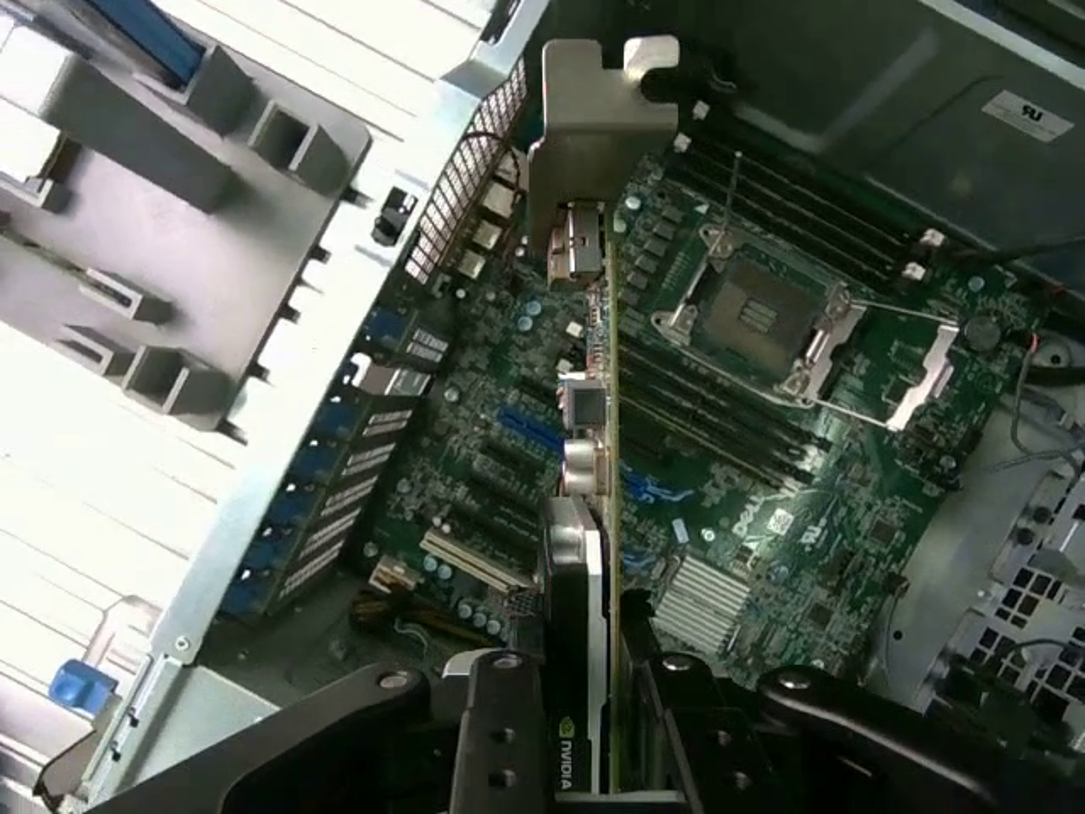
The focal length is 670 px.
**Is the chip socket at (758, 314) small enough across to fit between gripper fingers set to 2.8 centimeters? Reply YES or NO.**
NO.

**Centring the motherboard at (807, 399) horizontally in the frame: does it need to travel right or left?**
left

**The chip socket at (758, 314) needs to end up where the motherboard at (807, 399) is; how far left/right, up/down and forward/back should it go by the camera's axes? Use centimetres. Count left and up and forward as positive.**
(-2.7, -4.7, -0.2)

